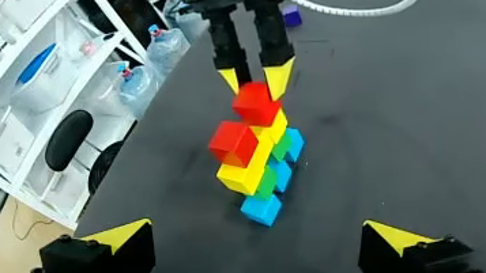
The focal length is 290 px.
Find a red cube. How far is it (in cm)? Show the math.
Position in the image: (234, 141)
Endpoints: (223, 163), (243, 124)
Size in the image = √((243 - 223)² + (163 - 124)²) = 44 px
Actual size ≈ 4.0 cm
Distance from the camera = focal length × actual size / size in the image = 290 × 4.0 / 44 = 26.4 cm
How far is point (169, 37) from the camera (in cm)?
161.1
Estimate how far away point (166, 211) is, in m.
0.378
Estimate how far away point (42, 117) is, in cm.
127.6
